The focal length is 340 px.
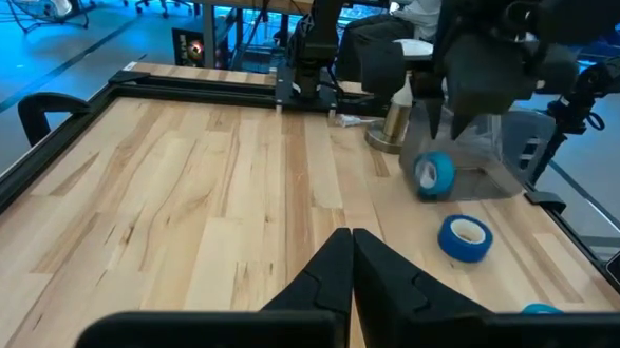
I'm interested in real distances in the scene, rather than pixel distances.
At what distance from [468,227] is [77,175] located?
0.52 meters

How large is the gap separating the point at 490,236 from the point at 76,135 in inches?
24.01

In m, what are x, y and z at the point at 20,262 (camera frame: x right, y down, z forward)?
(-0.291, 0.089, 0.348)

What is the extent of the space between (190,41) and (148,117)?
2.02 meters

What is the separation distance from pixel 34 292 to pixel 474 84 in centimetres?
42.7

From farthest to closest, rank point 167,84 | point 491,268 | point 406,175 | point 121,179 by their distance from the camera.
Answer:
point 167,84 > point 406,175 > point 121,179 > point 491,268

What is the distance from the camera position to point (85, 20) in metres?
3.91

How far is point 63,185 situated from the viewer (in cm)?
44.7

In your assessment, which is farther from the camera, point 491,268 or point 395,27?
point 395,27

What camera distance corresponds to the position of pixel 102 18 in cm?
406.9

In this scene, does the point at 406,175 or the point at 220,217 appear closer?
the point at 220,217

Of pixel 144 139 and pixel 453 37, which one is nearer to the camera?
pixel 453 37

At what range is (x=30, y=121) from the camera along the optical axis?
1.811ft

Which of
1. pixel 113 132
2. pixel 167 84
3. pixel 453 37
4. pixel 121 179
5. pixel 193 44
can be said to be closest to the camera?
pixel 453 37

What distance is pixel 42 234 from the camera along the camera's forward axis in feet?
1.24

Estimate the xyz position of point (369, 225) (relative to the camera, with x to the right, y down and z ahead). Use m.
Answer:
(0.078, 0.067, 0.446)

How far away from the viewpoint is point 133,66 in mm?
799

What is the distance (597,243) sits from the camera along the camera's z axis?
180.4cm

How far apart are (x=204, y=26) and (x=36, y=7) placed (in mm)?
2824

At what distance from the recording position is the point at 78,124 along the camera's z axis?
548mm

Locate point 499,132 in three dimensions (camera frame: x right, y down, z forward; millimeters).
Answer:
(268, -59, 475)

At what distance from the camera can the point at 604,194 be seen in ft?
7.23

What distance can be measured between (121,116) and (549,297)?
2.263 feet
